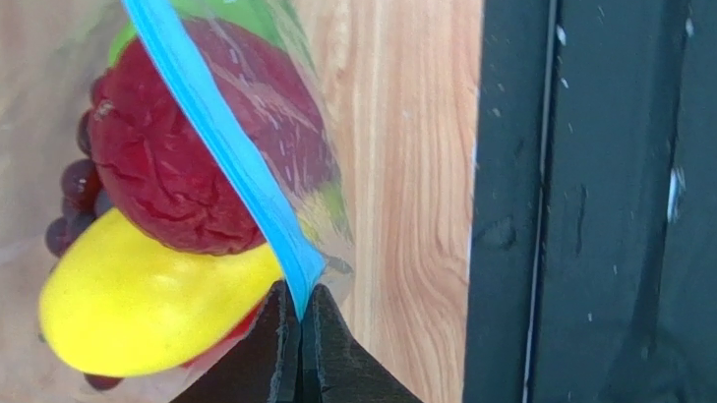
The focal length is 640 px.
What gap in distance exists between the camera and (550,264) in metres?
0.362

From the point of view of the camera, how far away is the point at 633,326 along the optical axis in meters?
0.361

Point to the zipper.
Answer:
(200, 111)

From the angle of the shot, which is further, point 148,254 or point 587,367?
point 587,367

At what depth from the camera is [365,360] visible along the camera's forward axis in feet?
0.318

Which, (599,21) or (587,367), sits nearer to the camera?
(599,21)

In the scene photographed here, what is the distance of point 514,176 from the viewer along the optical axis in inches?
14.74

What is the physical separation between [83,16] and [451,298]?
26.5cm

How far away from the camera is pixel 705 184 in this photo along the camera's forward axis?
1.139ft

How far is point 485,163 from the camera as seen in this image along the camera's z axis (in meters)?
0.371

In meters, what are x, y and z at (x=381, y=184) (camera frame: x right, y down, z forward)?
(0.012, -0.009, 0.360)

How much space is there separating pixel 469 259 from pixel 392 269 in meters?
0.043

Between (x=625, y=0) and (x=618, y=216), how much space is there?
0.112 m

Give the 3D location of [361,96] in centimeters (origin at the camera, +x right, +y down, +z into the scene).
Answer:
(0.1, -5.7, 35.4)

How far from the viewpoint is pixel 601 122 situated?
1.144ft

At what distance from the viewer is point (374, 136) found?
0.356m

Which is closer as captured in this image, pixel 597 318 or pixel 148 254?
pixel 148 254

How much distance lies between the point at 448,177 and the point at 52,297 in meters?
0.215
